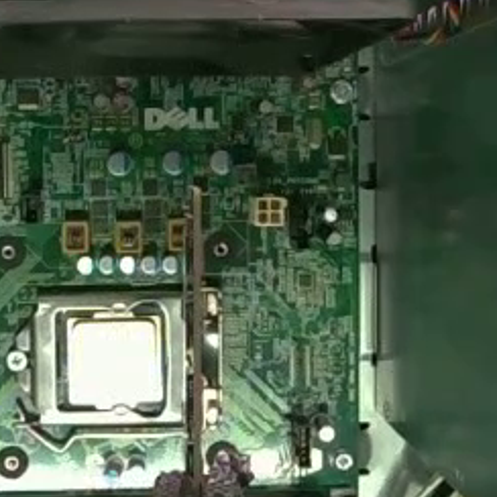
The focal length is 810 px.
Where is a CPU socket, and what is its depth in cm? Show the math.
Position in the image: (104, 351)
Edge pixels: (100, 292), (100, 426)
Apparent span = 426 - 292 = 134 px
Real span ≈ 4.7 cm
Distance from the camera = focal length · real span / apparent span = 810 · 4.7 / 134 = 28.4 cm
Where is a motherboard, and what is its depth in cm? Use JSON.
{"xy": [29, 247], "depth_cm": 28.5}
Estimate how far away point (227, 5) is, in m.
0.14
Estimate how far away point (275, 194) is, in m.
0.29
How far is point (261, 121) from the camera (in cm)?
28.7
